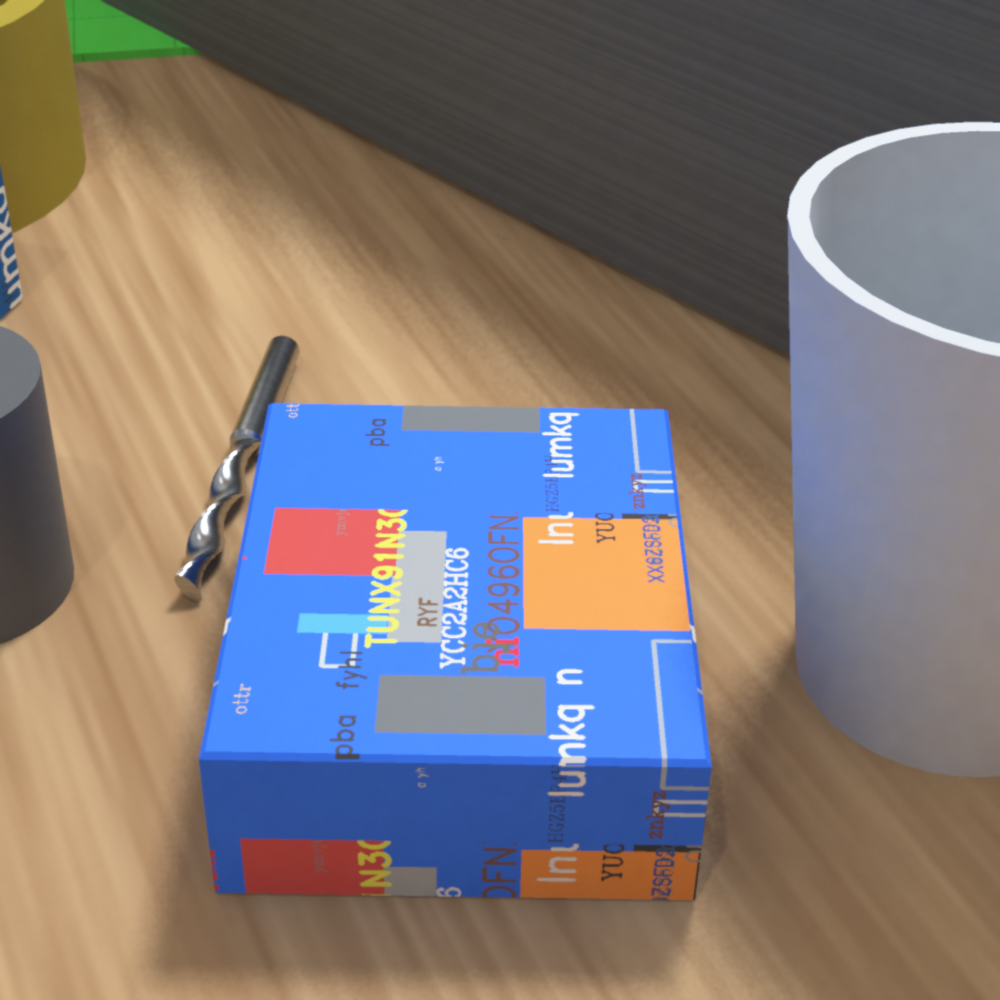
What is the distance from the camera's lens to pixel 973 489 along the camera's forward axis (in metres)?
0.238

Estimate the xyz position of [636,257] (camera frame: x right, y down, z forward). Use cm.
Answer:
(3.0, -5.4, 39.5)

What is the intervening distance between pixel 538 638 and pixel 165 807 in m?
0.063

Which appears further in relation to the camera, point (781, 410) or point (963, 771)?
point (781, 410)

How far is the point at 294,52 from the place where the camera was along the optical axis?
45.9 centimetres

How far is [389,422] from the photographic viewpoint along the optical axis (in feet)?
0.997

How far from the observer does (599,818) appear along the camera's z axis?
247 millimetres

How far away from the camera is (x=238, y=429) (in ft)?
1.116

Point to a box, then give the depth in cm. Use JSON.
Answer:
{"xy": [459, 660], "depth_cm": 25.6}

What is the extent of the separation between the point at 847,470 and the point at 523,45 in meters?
0.177

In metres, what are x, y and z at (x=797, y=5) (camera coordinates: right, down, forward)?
(0.056, -0.092, 0.333)

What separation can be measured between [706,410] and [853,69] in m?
0.072

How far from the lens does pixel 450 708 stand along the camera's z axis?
24.8 centimetres

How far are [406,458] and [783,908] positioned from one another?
0.311 ft

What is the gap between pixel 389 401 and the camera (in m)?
0.360

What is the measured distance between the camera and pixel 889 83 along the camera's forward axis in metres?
0.325

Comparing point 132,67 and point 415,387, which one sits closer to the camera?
point 415,387

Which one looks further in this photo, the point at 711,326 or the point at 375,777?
the point at 711,326
